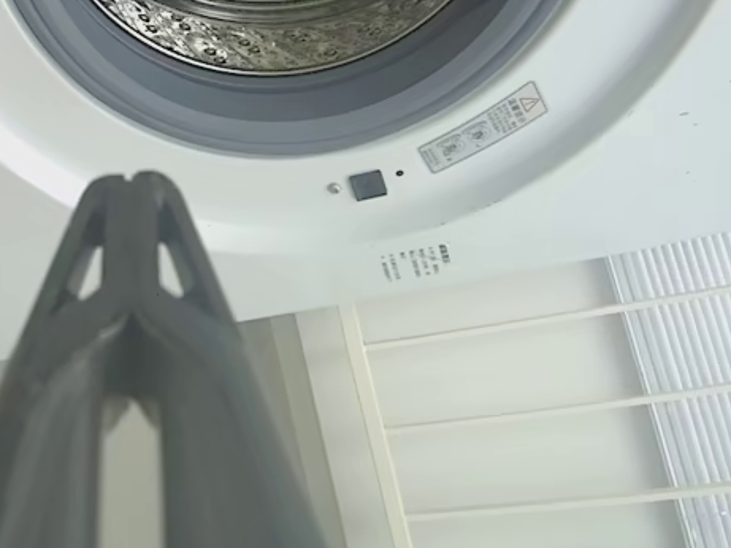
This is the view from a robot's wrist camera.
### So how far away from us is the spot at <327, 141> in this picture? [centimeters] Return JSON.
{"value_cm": 54.1}

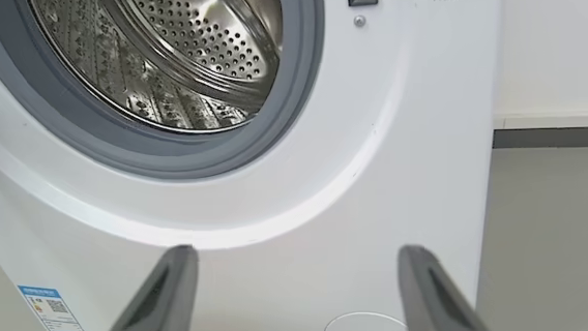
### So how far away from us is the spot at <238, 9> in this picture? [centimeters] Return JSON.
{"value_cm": 81.6}

